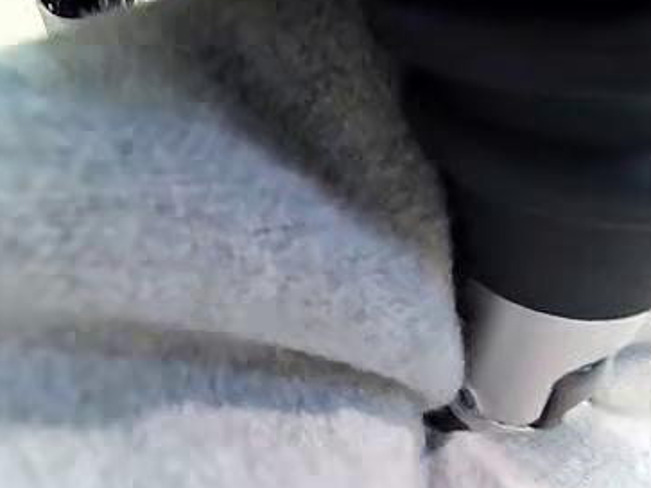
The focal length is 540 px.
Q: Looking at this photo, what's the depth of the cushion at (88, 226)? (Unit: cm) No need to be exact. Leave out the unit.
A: 8
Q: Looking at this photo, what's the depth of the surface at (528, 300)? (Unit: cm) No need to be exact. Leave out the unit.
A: 8
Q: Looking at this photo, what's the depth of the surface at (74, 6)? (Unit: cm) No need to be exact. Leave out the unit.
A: 10
